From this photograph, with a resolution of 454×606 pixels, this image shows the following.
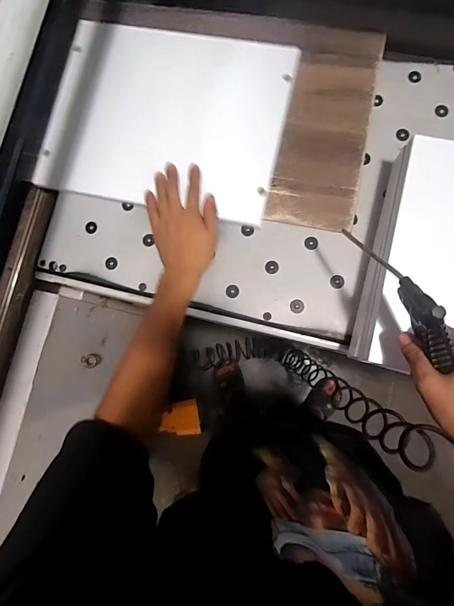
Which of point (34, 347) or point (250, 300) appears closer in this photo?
point (250, 300)

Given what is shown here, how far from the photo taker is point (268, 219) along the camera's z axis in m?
0.534

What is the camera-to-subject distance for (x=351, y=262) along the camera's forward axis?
51.8 cm

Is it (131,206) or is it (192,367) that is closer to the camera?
(131,206)

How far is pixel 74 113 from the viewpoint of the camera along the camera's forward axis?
56.9cm

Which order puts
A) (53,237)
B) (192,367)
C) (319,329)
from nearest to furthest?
(319,329), (53,237), (192,367)

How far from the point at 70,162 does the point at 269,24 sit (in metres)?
0.393

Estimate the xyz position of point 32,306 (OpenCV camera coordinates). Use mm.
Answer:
(-335, 6, 597)

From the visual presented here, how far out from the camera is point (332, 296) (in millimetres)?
520

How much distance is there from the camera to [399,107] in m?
0.543

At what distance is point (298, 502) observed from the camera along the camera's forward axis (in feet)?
0.991

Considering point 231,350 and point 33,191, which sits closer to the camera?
point 33,191

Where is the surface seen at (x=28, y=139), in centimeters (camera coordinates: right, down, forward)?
(-34.1, -28.0, 59.5)

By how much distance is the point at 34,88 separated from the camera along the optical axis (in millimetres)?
582

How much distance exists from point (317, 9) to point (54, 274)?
0.801 metres

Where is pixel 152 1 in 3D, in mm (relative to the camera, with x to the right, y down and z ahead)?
(-132, -530, 609)

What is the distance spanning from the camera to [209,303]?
528 millimetres

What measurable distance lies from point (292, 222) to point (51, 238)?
0.392 m

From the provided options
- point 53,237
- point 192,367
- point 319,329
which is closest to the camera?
point 319,329

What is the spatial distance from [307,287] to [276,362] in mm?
934

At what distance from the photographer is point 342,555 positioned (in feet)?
0.828

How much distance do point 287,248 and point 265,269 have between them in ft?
0.153

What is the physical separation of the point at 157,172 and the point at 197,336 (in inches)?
38.46
